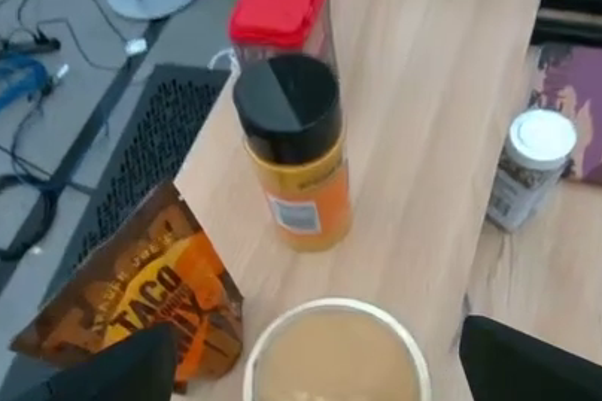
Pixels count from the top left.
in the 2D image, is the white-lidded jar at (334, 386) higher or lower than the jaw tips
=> lower
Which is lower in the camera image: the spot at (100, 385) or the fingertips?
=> the spot at (100, 385)
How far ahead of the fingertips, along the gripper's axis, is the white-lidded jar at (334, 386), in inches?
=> 1.2 in
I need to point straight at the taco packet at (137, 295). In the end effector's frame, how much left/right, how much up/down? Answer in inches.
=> 2.8 in to the left, 1.1 in down
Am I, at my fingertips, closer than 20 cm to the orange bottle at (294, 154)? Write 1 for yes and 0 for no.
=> 1
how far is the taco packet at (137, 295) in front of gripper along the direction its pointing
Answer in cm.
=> 8.7 cm
